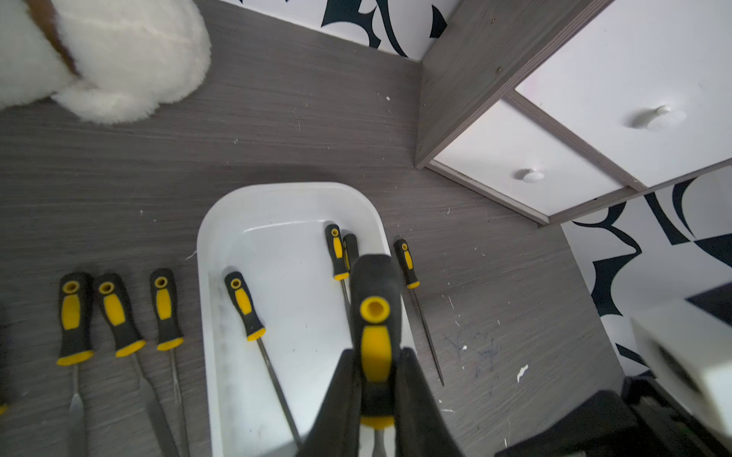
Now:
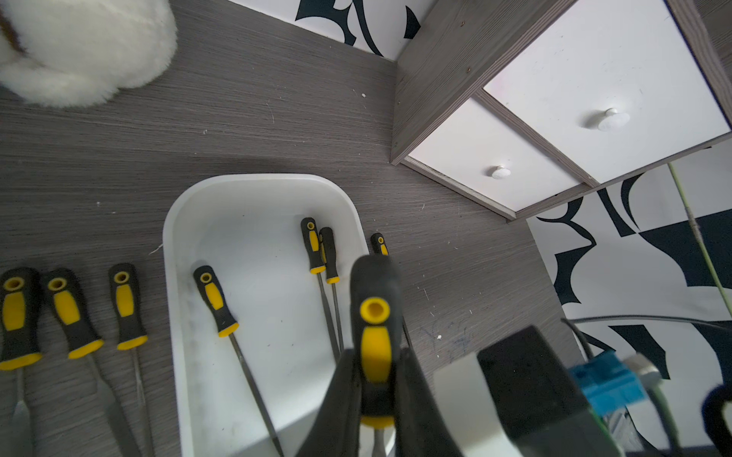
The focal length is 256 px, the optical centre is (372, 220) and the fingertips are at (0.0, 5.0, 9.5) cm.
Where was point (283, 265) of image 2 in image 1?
[308, 272]
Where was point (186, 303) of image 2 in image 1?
[217, 308]
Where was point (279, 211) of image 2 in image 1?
[304, 218]
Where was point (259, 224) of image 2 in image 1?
[286, 231]
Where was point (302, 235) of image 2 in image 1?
[326, 241]
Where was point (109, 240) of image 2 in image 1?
[151, 246]
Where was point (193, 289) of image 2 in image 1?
[224, 294]
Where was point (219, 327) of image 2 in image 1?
[247, 331]
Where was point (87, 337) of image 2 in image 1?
[131, 337]
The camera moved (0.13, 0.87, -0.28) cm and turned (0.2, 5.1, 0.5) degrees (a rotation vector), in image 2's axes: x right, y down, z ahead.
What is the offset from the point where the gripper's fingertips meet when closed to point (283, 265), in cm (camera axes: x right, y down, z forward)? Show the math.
Match in image 1: (308, 272)
Lens distortion: small, but non-square pixels can throw off triangulation
Estimated depth: about 27.5 cm
Right of the camera: about -9.6 cm
Down from the camera: about 4.6 cm
From the fingertips = (right, down, depth) - fingertips = (-9.6, 4.6, 27.5) - (0.0, 5.0, 9.5) = (-9.6, -0.4, 18.0) cm
Would the fingertips close on that exact spot? no
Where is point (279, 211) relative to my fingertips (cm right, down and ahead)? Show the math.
Match in image 1: (304, 218)
Lens distortion: small
With the camera's turn undone = (304, 218) rotated by (-0.2, -5.1, -0.5) degrees = (279, 220)
Parallax in y = 220 - 211 = 9 px, too small to triangulate
Estimated depth: about 28.6 cm
Right of the camera: about -10.5 cm
Down from the camera: about -0.9 cm
From the fingertips = (right, down, depth) - fingertips = (-10.5, -0.9, 28.6) - (0.0, 5.0, 9.5) = (-10.5, -5.9, 19.1) cm
Would the fingertips close on that exact spot? no
